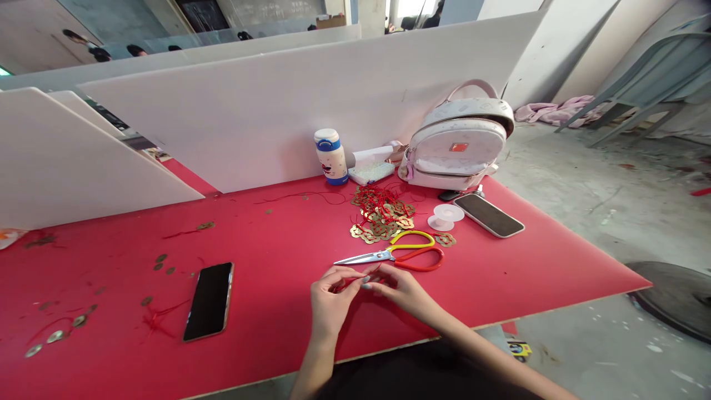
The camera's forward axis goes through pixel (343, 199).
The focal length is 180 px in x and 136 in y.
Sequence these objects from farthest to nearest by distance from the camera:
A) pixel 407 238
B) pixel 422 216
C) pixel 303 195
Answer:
pixel 303 195
pixel 422 216
pixel 407 238

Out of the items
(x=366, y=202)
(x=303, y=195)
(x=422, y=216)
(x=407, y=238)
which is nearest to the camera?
(x=407, y=238)

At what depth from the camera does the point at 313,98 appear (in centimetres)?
43.9

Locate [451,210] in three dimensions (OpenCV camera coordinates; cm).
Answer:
(24.2, 3.2, 39.4)

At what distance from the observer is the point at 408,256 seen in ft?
1.26

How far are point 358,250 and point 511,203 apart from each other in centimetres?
43.4

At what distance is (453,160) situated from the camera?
418 mm

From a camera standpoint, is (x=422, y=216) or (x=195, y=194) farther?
(x=195, y=194)

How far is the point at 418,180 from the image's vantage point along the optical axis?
19.63 inches

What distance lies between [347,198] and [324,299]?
0.34 meters

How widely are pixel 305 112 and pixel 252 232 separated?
455 mm

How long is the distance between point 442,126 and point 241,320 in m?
0.69

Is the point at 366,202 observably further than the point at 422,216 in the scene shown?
Yes

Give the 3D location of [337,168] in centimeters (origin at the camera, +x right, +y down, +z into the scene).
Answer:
(-2.0, -11.9, 50.3)

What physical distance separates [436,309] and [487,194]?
0.42 metres

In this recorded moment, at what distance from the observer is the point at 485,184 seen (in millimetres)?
521

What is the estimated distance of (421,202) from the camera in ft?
1.64

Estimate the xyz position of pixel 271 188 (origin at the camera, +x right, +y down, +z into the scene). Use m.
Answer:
(-0.256, -0.051, 0.616)

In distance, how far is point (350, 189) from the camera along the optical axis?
22.40 inches

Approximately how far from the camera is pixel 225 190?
624mm

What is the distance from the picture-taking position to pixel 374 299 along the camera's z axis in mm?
335

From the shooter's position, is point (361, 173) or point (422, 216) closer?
point (422, 216)

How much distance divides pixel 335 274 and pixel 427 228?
0.27 m
